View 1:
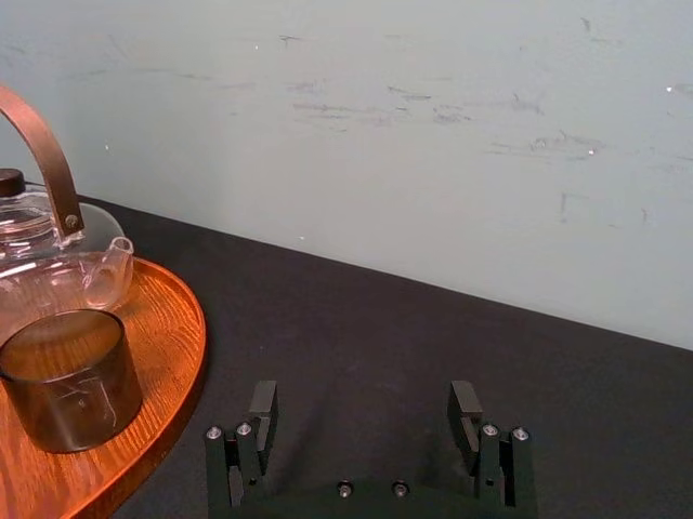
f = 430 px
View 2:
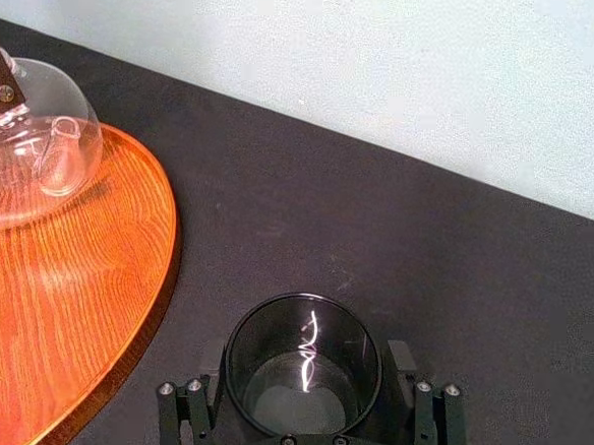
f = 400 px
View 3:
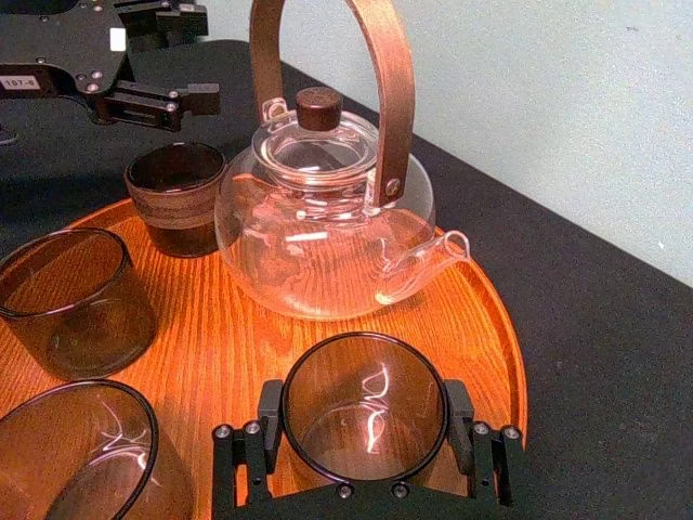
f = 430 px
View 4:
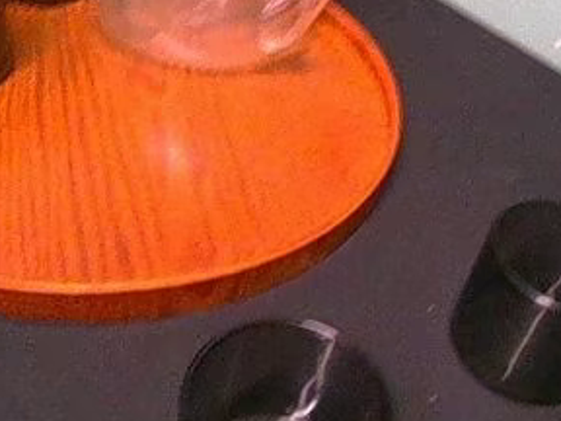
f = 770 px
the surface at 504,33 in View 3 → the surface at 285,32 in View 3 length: 37.3 cm
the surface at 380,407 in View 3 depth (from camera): 20.3 cm
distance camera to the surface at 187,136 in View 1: 48.5 cm
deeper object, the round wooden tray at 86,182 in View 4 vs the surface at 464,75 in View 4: The surface at 464,75 in View 4
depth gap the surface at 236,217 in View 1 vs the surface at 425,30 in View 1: 16.4 cm
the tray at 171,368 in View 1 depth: 31.6 cm
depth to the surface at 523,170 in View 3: 38.3 cm
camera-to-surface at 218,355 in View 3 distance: 25.1 cm
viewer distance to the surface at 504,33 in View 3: 34.5 cm
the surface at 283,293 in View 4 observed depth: 33.9 cm
